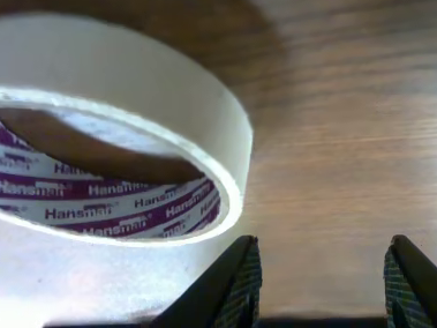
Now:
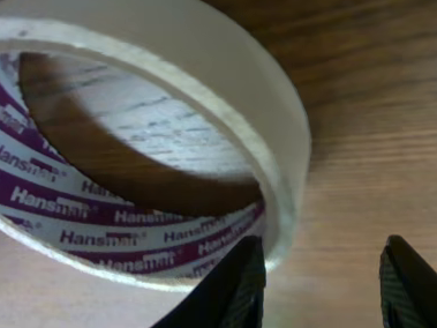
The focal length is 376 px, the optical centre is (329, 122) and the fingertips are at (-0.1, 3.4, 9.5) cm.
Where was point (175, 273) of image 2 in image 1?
[149, 233]
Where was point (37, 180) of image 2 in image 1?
[14, 171]
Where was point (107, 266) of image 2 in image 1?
[90, 233]
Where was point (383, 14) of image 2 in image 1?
[301, 49]
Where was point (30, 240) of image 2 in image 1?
[19, 220]
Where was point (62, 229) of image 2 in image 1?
[45, 208]
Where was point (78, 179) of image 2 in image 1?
[50, 163]
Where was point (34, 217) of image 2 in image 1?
[18, 202]
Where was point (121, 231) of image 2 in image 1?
[96, 203]
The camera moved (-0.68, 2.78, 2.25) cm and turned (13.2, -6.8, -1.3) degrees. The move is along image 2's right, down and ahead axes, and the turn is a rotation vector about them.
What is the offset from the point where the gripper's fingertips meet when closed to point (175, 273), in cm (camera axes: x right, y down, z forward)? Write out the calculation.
In image 1: (149, 233)
Lens distortion: small
Corrected for the turn = (149, 233) rotated by (-13.2, 6.8, 1.3) degrees = (183, 323)
Shift in y = 323 - 273 = 50 px
Pixels from centre = 323 - 122 = 201 px
Depth = (focal length * move down - pixels from centre * move ahead) / shift = (376 * 2.78 - 201 * 2.25) / 50 = (1045.28 - 452.25) / 50 = 593.03 / 50 = 11.9 cm
Right of the camera = (x - centre x) * depth / focal length = (175 - 329) * 11.9 / 376 = -4.9 cm
Down from the camera = (y - centre y) * depth / focal length = (273 - 122) * 11.9 / 376 = 4.8 cm
Offset = (right, down, depth) - fingertips = (-4.9, 4.8, 11.9) - (-0.1, 3.4, 9.5) = (-4.8, 1.4, 2.4) cm
Is that point where the fingertips would close? no
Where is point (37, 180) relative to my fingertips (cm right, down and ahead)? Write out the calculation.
In image 1: (14, 171)
Lens distortion: small
Corrected for the turn = (14, 171) rotated by (-13.2, 6.8, 1.3) degrees = (67, 248)
Shift in y = 248 - 180 = 68 px
Pixels from centre = 248 - 122 = 126 px
Depth = (focal length * move down - pixels from centre * move ahead) / shift = (376 * 2.78 - 126 * 2.25) / 68 = (1045.28 - 283.5) / 68 = 761.78 / 68 = 11.2 cm
Right of the camera = (x - centre x) * depth / focal length = (37 - 329) * 11.2 / 376 = -8.7 cm
Down from the camera = (y - centre y) * depth / focal length = (180 - 122) * 11.2 / 376 = 1.7 cm
Offset = (right, down, depth) - fingertips = (-8.7, 1.7, 11.2) - (-0.1, 3.4, 9.5) = (-8.6, -1.7, 1.7) cm
Is that point where the fingertips would close? no
